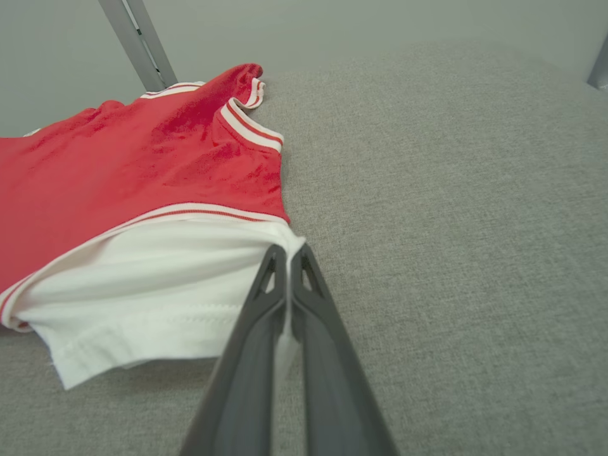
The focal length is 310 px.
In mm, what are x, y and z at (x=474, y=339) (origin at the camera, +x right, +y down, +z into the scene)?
(73, 48, 140)

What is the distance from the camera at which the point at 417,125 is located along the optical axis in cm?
24.4

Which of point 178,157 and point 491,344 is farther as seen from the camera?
point 178,157

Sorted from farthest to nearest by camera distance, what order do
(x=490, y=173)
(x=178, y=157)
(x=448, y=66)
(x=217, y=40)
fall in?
1. (x=217, y=40)
2. (x=448, y=66)
3. (x=178, y=157)
4. (x=490, y=173)

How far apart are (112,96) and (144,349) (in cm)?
74.3

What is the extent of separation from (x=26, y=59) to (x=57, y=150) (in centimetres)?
53.3

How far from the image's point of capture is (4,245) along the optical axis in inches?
7.49

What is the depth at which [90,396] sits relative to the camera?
0.142 m

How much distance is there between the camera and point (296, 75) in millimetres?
355

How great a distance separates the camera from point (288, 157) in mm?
237

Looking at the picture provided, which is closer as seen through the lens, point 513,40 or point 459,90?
point 459,90

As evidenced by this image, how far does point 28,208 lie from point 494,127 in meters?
0.350

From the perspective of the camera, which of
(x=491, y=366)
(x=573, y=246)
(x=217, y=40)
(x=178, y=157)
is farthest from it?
(x=217, y=40)

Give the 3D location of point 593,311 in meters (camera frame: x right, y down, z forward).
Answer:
(0.123, 0.036, 0.139)

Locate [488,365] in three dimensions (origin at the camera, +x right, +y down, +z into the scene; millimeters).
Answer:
(75, 56, 133)

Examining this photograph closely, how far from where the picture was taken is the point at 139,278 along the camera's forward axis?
0.120 meters

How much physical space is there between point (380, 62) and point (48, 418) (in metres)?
0.395

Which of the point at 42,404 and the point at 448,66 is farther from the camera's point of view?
the point at 448,66

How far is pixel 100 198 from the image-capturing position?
21.0 centimetres

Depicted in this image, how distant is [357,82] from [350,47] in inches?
16.62

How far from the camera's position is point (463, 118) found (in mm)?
244

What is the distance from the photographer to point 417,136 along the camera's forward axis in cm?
23.5

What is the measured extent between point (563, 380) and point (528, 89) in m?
0.237
